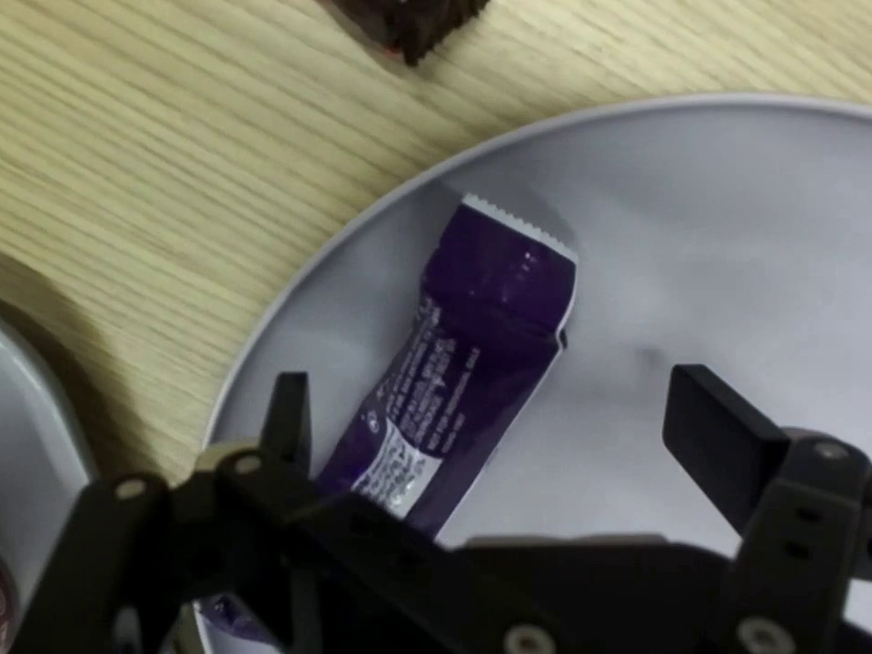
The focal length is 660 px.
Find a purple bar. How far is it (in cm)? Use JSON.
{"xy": [453, 382], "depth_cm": 15.3}
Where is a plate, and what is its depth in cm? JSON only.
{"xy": [731, 245], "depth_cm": 16.5}
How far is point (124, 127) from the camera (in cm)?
18.3
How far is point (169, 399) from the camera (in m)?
0.20
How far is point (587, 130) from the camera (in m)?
0.15
